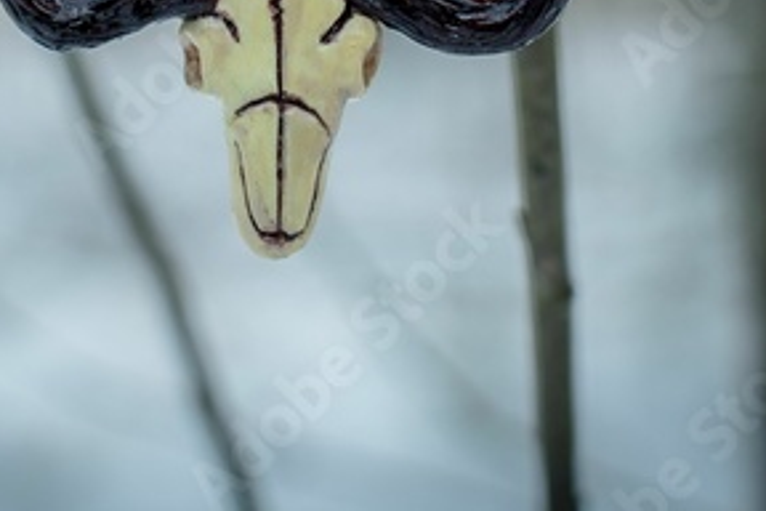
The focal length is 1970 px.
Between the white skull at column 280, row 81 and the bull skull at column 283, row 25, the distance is 0.007 metres.
